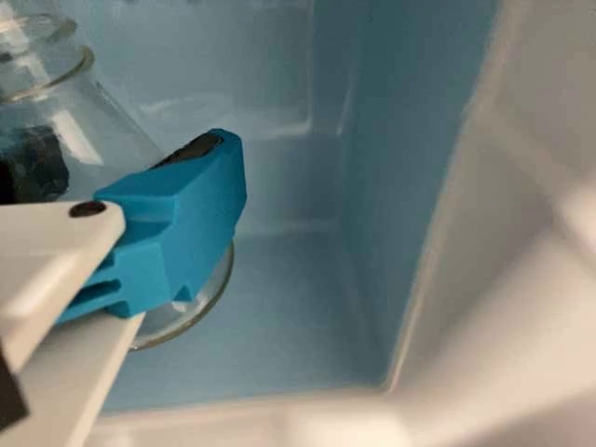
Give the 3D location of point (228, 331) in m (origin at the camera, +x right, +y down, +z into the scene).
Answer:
(-0.039, 0.064, 0.244)

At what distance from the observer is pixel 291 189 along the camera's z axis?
28.4cm

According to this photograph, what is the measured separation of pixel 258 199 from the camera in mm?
286

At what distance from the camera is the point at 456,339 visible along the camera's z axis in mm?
142

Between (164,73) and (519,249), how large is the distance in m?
0.203

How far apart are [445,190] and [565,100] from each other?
5.6 centimetres

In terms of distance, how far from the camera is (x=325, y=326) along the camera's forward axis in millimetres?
244

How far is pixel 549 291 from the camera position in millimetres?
94

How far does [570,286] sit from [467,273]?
42 millimetres

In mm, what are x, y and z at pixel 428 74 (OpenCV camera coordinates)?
(48, -53, 145)

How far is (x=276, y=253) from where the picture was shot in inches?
11.27

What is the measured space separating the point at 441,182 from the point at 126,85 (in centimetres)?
18.3

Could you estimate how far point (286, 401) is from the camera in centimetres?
21.2

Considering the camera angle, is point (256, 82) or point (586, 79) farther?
point (256, 82)

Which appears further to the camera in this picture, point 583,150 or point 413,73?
point 413,73

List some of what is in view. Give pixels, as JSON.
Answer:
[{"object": "flask", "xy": [56, 84]}]

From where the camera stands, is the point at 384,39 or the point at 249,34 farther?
the point at 249,34

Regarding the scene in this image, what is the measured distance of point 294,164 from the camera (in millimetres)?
273
